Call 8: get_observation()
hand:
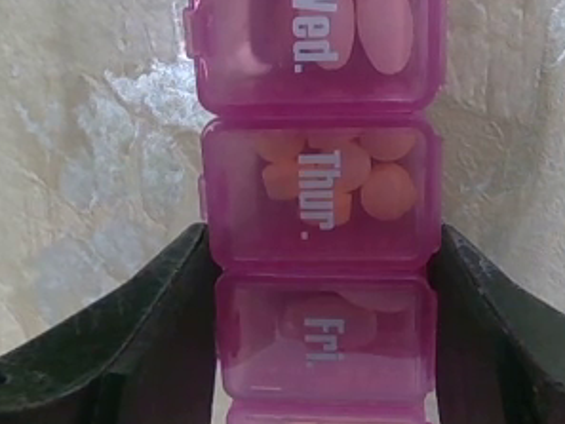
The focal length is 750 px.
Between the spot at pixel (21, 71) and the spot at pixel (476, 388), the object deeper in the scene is the spot at pixel (21, 71).
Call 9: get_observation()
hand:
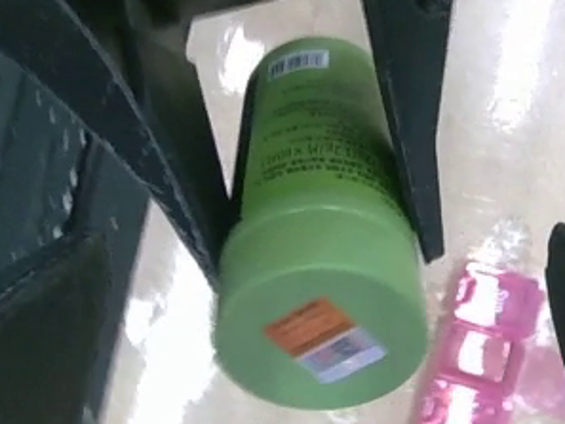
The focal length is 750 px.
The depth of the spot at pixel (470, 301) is 37.4 centimetres.
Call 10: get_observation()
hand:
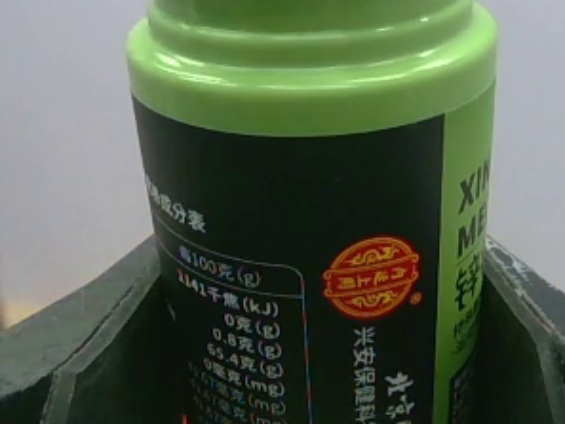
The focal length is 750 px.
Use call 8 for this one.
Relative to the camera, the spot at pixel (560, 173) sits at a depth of 14.1 centimetres.
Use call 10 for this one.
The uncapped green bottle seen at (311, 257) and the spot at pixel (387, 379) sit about 2.3 centimetres from each other.
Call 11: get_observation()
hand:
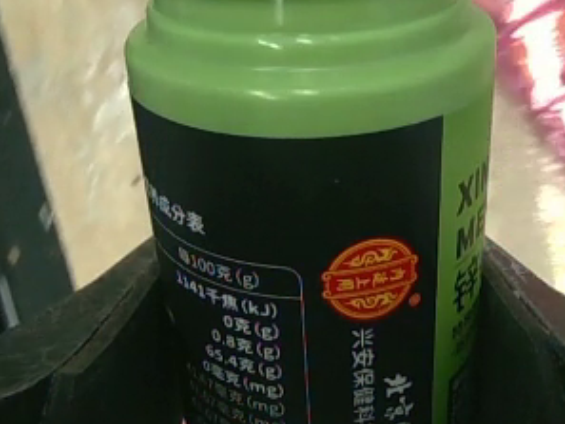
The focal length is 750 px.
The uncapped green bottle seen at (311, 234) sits 8.9 centimetres from the camera.
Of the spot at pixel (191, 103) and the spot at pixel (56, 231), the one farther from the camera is the spot at pixel (56, 231).
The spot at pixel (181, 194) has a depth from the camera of 9.4 centimetres.
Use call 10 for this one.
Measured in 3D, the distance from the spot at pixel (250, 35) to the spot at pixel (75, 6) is 75.7 centimetres.
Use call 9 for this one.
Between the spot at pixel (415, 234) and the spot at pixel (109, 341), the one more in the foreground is the spot at pixel (415, 234).
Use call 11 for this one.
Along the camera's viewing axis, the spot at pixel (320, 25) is 7.9 centimetres out.
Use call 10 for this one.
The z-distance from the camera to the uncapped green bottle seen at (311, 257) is 9.1 centimetres.
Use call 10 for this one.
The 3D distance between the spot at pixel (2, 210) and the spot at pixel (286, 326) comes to 93.1 centimetres.
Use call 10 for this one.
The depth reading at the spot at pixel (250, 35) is 8.1 centimetres.
